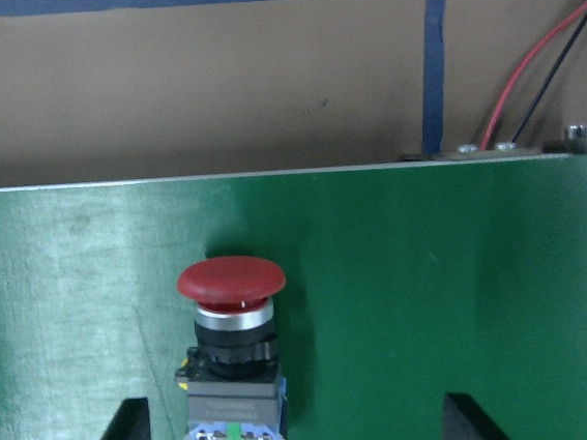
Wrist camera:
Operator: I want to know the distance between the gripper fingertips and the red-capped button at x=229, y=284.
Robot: about 2 inches
